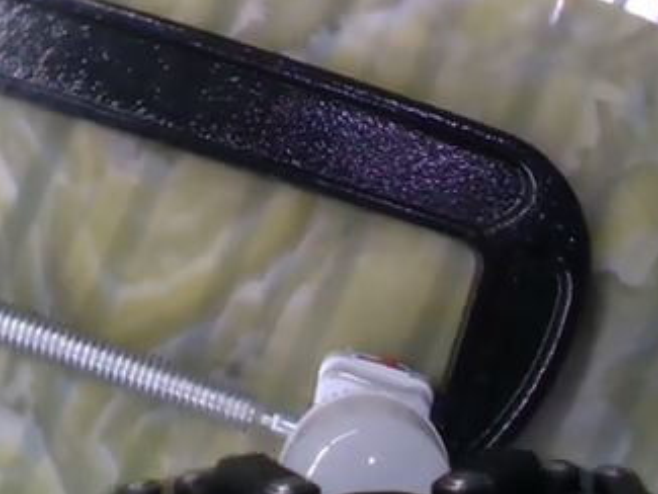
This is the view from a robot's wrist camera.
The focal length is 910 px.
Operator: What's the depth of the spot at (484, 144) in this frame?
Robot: The spot at (484, 144) sits about 32.8 centimetres away.
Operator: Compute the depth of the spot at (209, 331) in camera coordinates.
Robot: It's roughly 34.9 centimetres from the lens.
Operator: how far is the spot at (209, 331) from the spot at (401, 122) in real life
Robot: That's roughly 10.6 centimetres.
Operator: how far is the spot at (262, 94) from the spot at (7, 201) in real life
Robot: About 10.5 centimetres.
